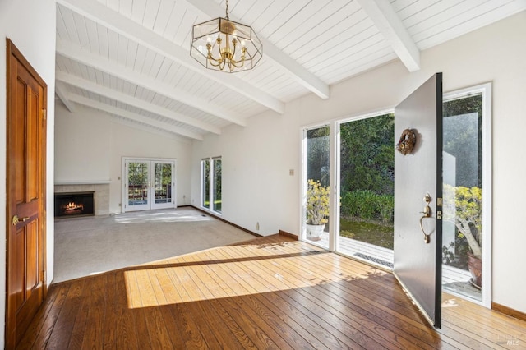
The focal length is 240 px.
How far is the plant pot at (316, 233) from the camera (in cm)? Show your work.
Opposite edges: (306, 226), (325, 226)
True span ~ 33.1 cm
Span in the image = 325 - 306 = 19 px
Distance from the camera = focal length * true span / span in the image = 240 * 33.1 / 19 = 418.1 cm
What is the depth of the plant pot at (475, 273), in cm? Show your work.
Opposite edges: (469, 252), (479, 289)
True span ~ 37.1 cm
Span in the image = sqrt((479 - 469)**2 + (289 - 252)**2) = 38 px
Distance from the camera = focal length * true span / span in the image = 240 * 37.1 / 38 = 234.3 cm
